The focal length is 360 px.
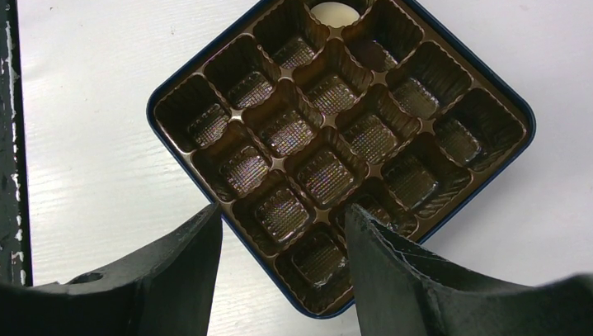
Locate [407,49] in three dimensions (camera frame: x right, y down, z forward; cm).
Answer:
(7.9, -8.4, 25.7)

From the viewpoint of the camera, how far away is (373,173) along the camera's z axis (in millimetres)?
220

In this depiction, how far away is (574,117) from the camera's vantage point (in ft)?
0.88

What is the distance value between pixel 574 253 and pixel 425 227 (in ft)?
0.41

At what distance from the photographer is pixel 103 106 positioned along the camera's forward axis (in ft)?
0.98

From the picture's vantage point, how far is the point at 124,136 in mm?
292

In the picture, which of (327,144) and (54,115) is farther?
(54,115)

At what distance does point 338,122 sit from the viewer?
0.797ft

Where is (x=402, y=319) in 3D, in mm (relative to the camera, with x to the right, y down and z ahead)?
(23, 33, 77)

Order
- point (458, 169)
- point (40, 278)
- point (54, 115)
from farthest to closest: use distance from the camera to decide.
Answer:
point (54, 115) → point (40, 278) → point (458, 169)

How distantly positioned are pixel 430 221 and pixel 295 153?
9.2cm

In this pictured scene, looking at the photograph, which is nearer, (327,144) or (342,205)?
(342,205)

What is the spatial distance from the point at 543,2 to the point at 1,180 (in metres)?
0.47

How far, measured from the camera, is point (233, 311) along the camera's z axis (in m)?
0.26

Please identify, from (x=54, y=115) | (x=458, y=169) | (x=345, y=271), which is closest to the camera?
(x=458, y=169)

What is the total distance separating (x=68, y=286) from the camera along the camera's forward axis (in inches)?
2.59

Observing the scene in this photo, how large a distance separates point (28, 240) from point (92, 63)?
158mm

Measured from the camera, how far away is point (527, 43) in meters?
0.28

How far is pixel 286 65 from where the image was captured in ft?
0.94

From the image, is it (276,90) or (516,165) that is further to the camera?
(516,165)

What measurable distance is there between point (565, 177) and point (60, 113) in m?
0.40

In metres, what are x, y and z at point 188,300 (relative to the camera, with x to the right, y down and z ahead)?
(-0.030, 0.037, 0.097)

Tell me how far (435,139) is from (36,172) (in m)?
0.32
